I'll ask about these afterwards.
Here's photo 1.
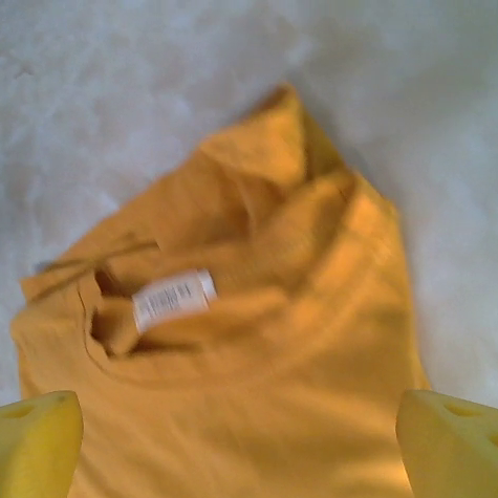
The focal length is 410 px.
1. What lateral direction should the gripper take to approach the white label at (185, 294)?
Left.
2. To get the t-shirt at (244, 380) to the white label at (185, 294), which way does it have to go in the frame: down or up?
Up.
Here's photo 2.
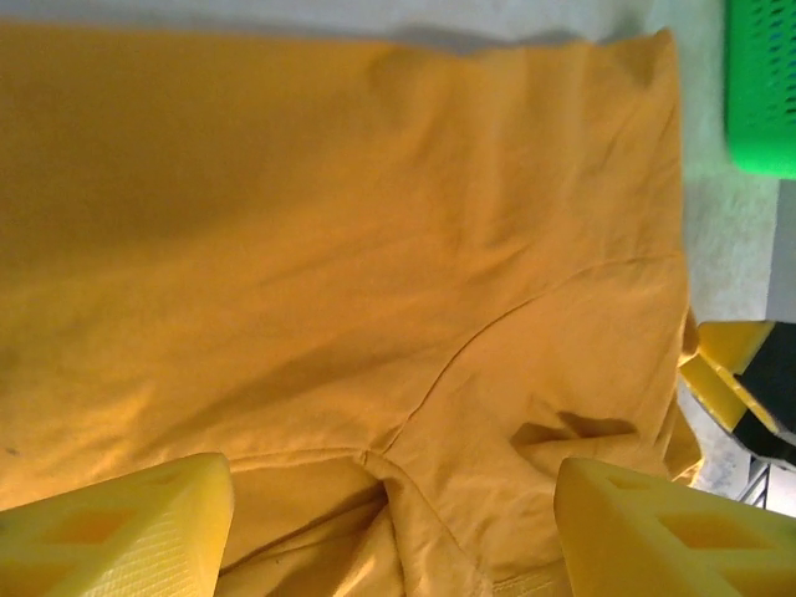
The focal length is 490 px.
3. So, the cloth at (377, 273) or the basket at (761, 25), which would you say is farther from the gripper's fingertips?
The basket.
